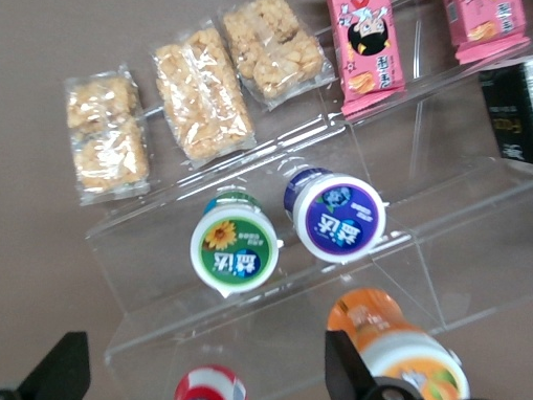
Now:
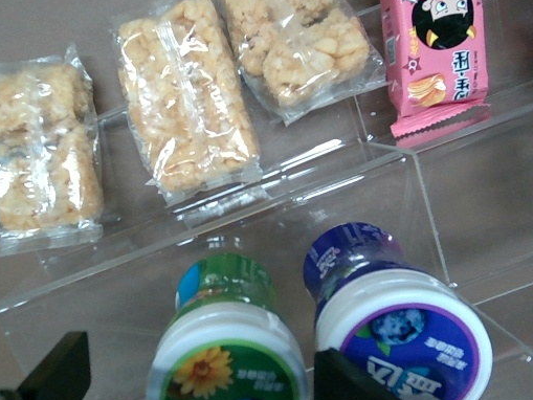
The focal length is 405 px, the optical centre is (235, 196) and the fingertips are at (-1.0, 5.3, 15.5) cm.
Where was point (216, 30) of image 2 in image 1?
[221, 50]
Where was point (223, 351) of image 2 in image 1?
[230, 223]
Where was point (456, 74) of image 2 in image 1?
[379, 71]
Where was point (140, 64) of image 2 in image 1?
[171, 75]
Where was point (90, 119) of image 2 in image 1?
[138, 113]
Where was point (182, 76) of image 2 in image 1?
[200, 81]
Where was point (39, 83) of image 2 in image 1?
[105, 89]
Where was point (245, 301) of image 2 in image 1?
[243, 203]
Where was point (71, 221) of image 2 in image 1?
[129, 180]
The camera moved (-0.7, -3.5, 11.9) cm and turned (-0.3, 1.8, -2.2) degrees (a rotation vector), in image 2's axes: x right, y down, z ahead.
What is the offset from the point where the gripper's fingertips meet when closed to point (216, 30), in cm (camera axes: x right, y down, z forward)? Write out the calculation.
Match in image 1: (221, 50)
Lens distortion: small, but there's too little parallax to triangulate reliably
Depth by eye ≈ 23.3 cm
Right of the camera = (x − centre x) × depth / focal length = (216 − 235) × 23.3 / 405 = -1.1 cm
Down from the camera = (y − centre y) × depth / focal length = (30 − 196) × 23.3 / 405 = -9.6 cm
Offset = (right, down, depth) − fingertips = (-1.1, -9.6, 23.3) − (-1.0, 5.3, 15.5) = (-0.1, -14.9, 7.8) cm
Between the fingers? no
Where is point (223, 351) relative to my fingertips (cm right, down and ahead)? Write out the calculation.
Match in image 1: (230, 223)
Lens distortion: small
With the camera's turn undone = (230, 223) rotated by (0.3, -1.8, 2.2) degrees = (216, 220)
Parallax in y = 220 − 351 = -131 px
Pixels from centre = 220 − 196 = 24 px
Depth = (focal length × move down − pixels from centre × move ahead) / parallax = (405 × (-3.5) − 24 × 11.9) / (-131) = (-1417.5 − 285.6) / (-131) = -1703.1 / (-131) = 13.0 cm
Right of the camera = (x − centre x) × depth / focal length = (223 − 235) × 13.0 / 405 = -0.4 cm
Down from the camera = (y − centre y) × depth / focal length = (351 − 196) × 13.0 / 405 = 5.0 cm
Offset = (right, down, depth) − fingertips = (-0.4, 5.0, 13.0) − (-1.0, 5.3, 15.5) = (0.6, -0.3, -2.5) cm
Between the fingers? yes
